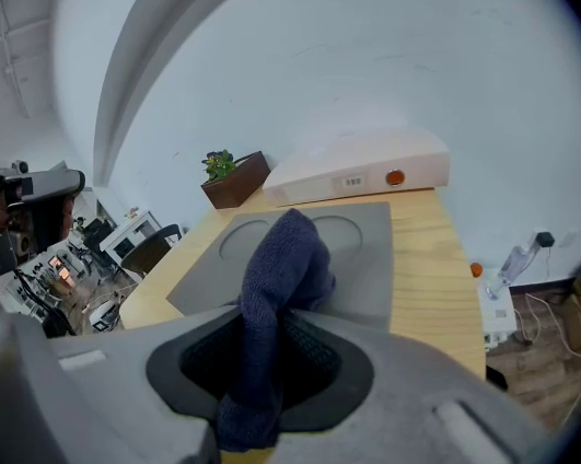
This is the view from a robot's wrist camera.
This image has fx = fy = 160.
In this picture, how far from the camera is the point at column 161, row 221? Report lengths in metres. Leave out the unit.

1.316

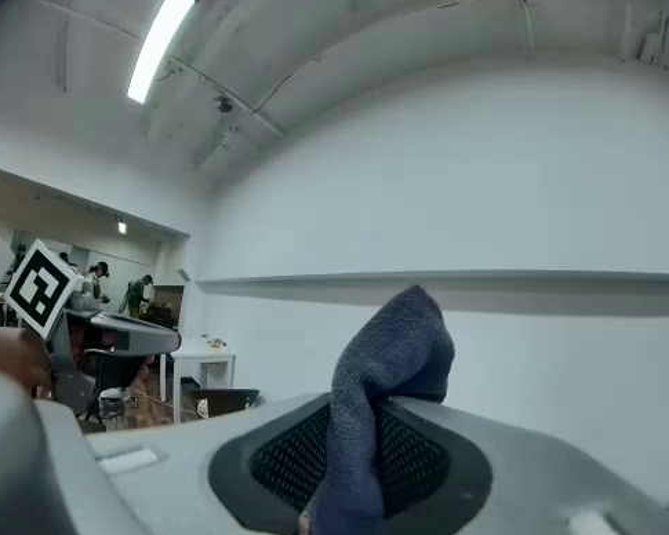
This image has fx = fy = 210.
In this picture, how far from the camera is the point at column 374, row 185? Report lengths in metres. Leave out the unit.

1.145

